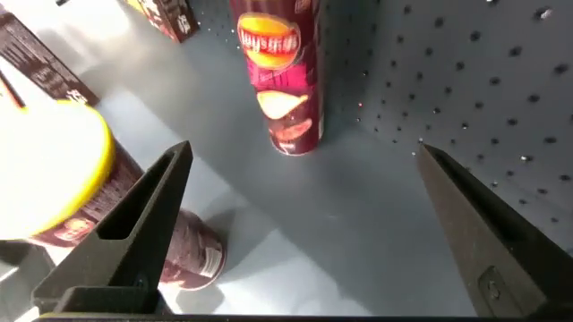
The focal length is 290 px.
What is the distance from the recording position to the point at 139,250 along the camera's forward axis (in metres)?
0.077

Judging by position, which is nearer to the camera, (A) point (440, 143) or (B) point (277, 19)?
(B) point (277, 19)

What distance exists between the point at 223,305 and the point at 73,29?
2.007 ft

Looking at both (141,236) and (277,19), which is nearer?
(141,236)

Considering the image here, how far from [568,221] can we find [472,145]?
0.090 meters

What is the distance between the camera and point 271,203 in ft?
1.121

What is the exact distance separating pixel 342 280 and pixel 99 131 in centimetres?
25.0

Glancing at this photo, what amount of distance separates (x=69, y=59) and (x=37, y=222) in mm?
545

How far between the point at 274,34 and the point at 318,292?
238 millimetres

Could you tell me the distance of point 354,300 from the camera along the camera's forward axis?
0.281m

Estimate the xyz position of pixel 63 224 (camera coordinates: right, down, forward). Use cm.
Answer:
(-9.4, 2.7, 12.3)

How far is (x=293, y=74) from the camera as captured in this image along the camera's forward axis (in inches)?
9.16

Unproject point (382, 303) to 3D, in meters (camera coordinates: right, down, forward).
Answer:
(0.093, 0.137, 0.278)

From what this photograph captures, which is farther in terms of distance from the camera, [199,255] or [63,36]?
[63,36]

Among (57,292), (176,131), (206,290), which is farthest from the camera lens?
(176,131)

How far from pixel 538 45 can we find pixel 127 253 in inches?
8.62

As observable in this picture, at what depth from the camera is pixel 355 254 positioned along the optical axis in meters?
0.303

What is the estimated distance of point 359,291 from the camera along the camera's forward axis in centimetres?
28.5

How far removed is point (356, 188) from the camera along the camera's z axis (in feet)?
1.099

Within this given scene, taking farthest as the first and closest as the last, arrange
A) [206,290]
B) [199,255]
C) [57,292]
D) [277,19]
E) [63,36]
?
[63,36] > [206,290] > [199,255] > [277,19] > [57,292]

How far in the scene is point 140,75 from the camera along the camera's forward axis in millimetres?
484

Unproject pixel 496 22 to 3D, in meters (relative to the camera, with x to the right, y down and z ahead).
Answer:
(0.123, -0.080, 0.168)

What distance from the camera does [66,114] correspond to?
14.8cm
